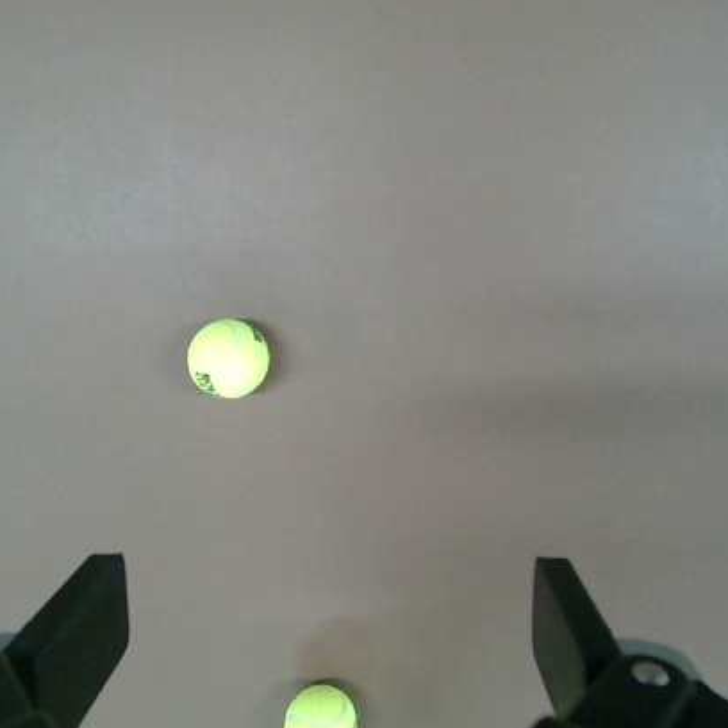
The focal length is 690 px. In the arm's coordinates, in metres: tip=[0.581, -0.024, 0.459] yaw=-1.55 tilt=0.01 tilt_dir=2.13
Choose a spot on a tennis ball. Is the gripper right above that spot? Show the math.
Tennis ball: pixel (227, 350)
Going straight down, the gripper lands at: (366, 357)
Error right in the picture ≈ -0.116 m
Error up in the picture ≈ 0.013 m
Picture right, in the arm's axes = (cos(yaw), sin(yaw)) = (cos(-1.55), sin(-1.55)) = (0.021, -1.000)
Picture up, in the arm's axes = (-sin(yaw), cos(yaw)) = (1.000, 0.021)
Move = error right × picture right + error up × picture up = -0.116 × (0.021, -1.000) + 0.013 × (1.000, 0.021) = (0.011, 0.116) m
Target = tip + move = (0.581, -0.024) + (0.011, 0.116) = (0.592, 0.092) m
Distance to move = √(0.011² + 0.116²) = 0.117 m
Lined up (within 0.02 m)? 0.117 ≥ 0.02, so no
